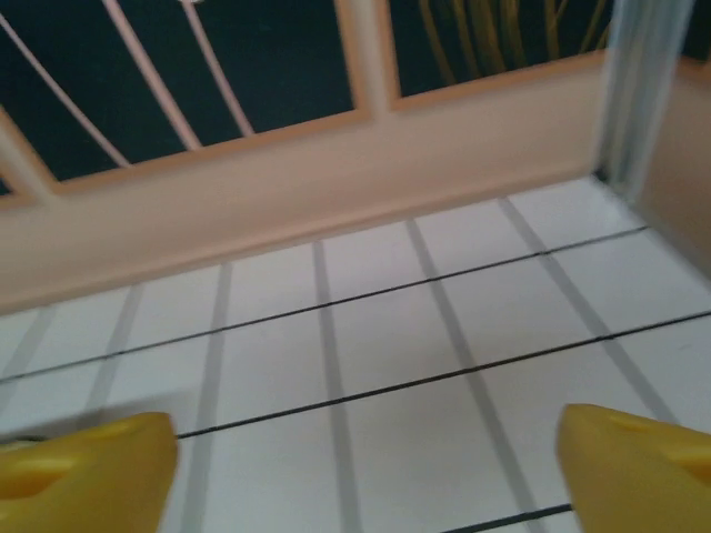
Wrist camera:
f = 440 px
hey which is further back, the spot at pixel 586,469 or the spot at pixel 29,195
Use a full sentence.
Answer: For the spot at pixel 586,469 versus the spot at pixel 29,195, the deeper object is the spot at pixel 29,195.
Tell me how far into the scene the spot at pixel 562,207 sits, measured from the camera. Use a full sentence.
Answer: The spot at pixel 562,207 has a depth from the camera of 424 millimetres.
the spot at pixel 356,353 vs the spot at pixel 180,215, which is further away
Use a full sentence.
Answer: Comparing how far the spot at pixel 356,353 and the spot at pixel 180,215 are from the camera, the farther is the spot at pixel 180,215.
